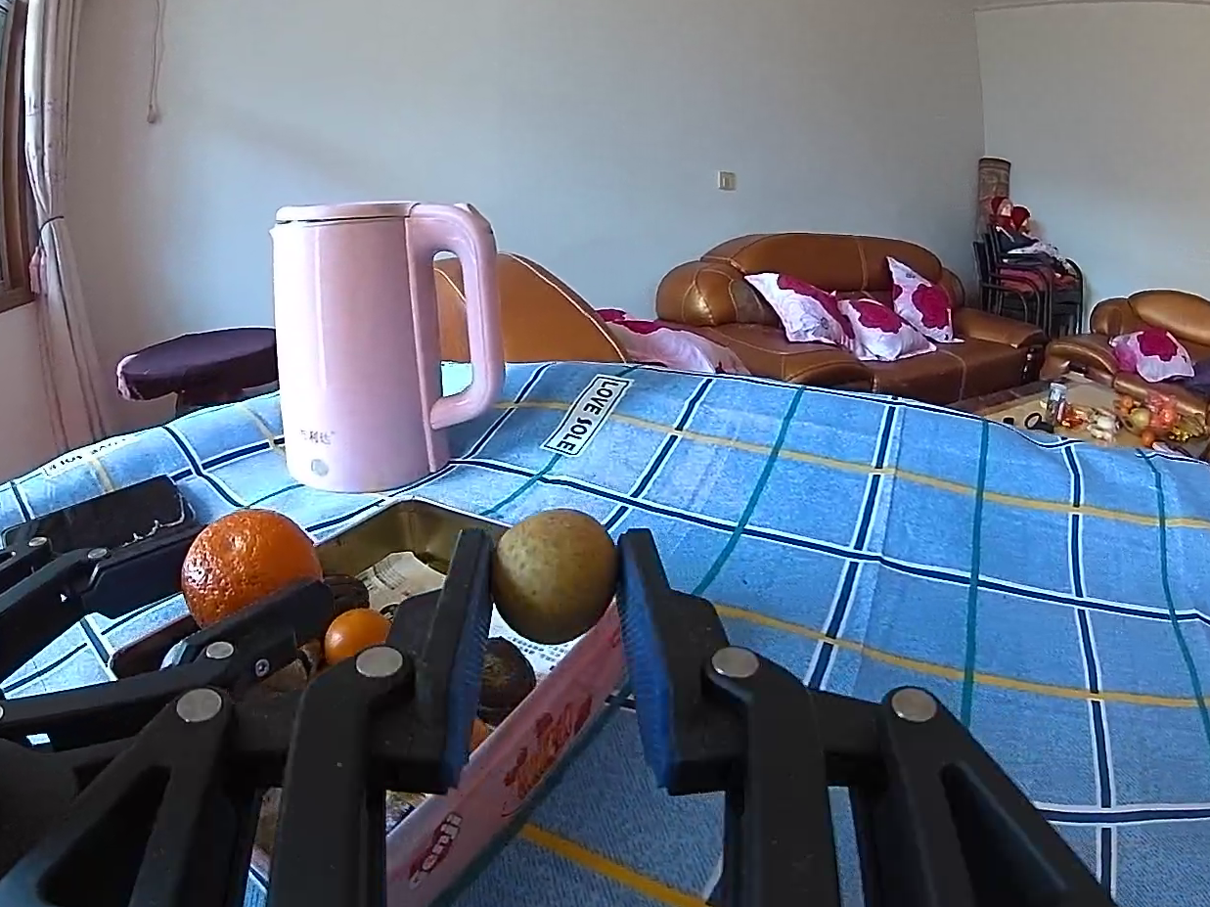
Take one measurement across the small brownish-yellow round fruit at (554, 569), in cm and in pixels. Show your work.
Real span ~ 2.6 cm
Opposite edges: (554, 510), (554, 643)
Span in the image = 643 - 510 = 133 px
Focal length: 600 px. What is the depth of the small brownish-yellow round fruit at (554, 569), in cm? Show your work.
Depth = focal length * real span / span in the image = 600 * 2.6 / 133 = 11.7 cm
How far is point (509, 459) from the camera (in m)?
0.47
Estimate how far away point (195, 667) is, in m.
0.11
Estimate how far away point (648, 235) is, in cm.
260.3
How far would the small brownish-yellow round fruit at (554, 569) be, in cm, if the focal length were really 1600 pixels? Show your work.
Depth = focal length * real span / span in the image = 1600 * 2.6 / 133 = 31.3 cm
